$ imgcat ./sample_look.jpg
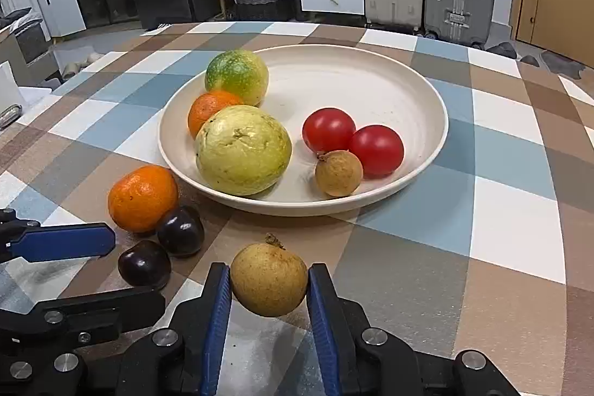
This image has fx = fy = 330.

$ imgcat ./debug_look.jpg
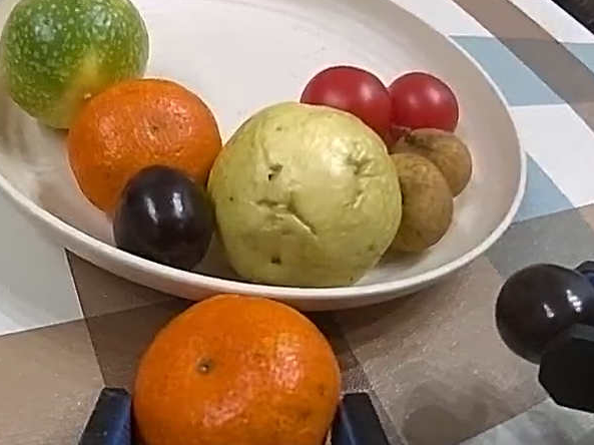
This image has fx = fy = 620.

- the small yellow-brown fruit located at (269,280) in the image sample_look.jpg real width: 0.03 m
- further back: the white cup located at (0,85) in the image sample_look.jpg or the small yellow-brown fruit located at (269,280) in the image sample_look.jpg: the white cup
